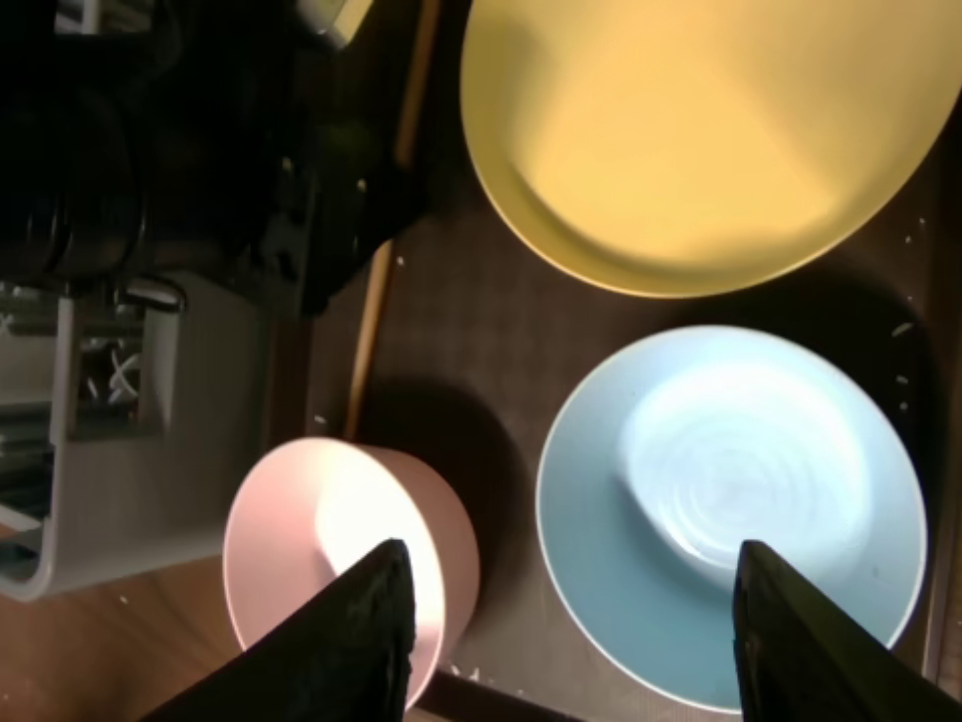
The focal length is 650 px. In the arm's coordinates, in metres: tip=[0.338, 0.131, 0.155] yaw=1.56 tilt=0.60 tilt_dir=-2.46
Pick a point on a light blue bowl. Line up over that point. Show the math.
Light blue bowl: at (720, 444)
Going straight down, the gripper lands at: (740, 463)
Offset right in the image ≈ -0.007 m
Offset up in the image ≈ 0.007 m
Image right, in the arm's axes = (cos(yaw), sin(yaw)) = (cos(1.56), sin(1.56)) = (0.011, 1.000)
Image up, in the arm's axes = (-sin(yaw), cos(yaw)) = (-1.000, 0.011)
Move = offset right × image right + offset up × image up = -0.007 × (0.011, 1.000) + 0.007 × (-1.000, 0.011) = (-0.007, -0.007) m
Goal = tip + move = (0.338, 0.131) + (-0.007, -0.007) = (0.331, 0.124) m
Length of the move = √((-0.007)² + (-0.007)²) = 0.010 m
Lined up before moving (within 0.02 m)? 0.010 < 0.02, so yes
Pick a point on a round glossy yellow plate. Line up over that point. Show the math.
Round glossy yellow plate: at (698, 131)
Going straight down, the gripper lands at: (740, 463)
Offset right in the image ≈ -0.015 m
Offset up in the image ≈ 0.125 m
Image right, in the arm's axes = (cos(yaw), sin(yaw)) = (cos(1.56), sin(1.56)) = (0.011, 1.000)
Image up, in the arm's axes = (-sin(yaw), cos(yaw)) = (-1.000, 0.011)
Move = offset right × image right + offset up × image up = -0.015 × (0.011, 1.000) + 0.125 × (-1.000, 0.011) = (-0.125, -0.014) m
Goal = tip + move = (0.338, 0.131) + (-0.125, -0.014) = (0.213, 0.117) m
Length of the move = √((-0.125)² + (-0.014)²) = 0.126 m
Lined up before moving (within 0.02 m)? 0.126 ≥ 0.02, so no
